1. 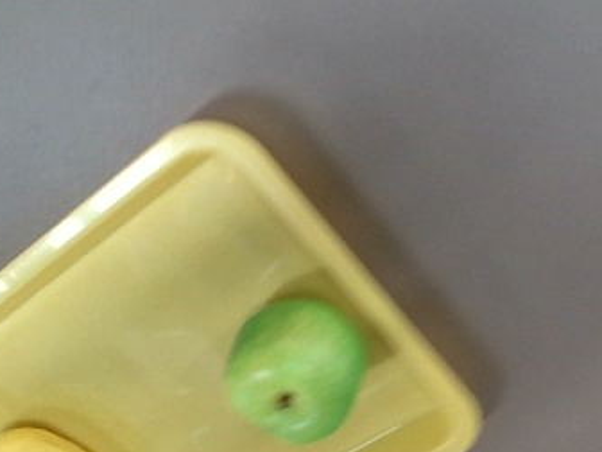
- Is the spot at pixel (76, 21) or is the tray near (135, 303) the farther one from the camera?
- The tray near (135, 303).
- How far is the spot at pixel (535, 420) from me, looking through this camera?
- 44.0 cm.
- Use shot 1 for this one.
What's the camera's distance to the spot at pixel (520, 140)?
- 36.5 cm.
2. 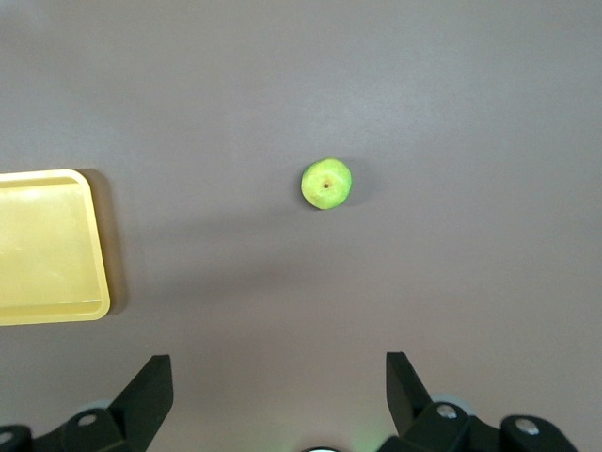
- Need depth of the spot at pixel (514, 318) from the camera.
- 63.6 cm.
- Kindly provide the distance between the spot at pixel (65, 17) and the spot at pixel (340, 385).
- 77.2 cm.
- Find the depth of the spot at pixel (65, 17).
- 56.7 cm.
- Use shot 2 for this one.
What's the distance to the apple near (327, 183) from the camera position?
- 53.8 cm.
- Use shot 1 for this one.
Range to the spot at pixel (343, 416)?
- 39.9 cm.
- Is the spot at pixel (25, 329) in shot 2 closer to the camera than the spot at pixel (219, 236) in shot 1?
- No.
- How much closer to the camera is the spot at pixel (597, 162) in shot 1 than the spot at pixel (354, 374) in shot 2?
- 30.7 cm.
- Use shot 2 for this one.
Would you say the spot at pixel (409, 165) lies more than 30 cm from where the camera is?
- Yes.
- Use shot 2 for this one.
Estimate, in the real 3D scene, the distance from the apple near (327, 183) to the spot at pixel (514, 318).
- 41.7 cm.
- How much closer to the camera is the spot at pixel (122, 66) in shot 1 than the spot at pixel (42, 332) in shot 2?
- 28.9 cm.
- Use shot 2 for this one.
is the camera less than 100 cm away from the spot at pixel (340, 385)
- Yes.
